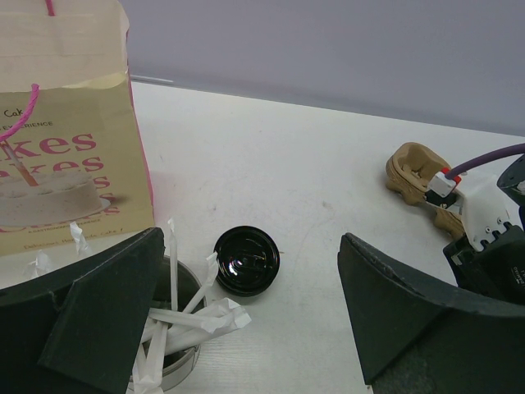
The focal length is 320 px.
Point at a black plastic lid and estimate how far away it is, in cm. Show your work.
Pixel: (247, 250)
Edges: (244, 227), (251, 295)
Span in pixels = √((251 − 244)² + (295 − 227)²) = 68 px
Real span ≈ 8.9 cm
Distance from the camera = focal length × real span ÷ span in pixels = 320 × 8.9 ÷ 68 = 41.9 cm
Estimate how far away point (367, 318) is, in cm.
10.8
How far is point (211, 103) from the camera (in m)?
0.643
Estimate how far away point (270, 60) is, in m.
0.646
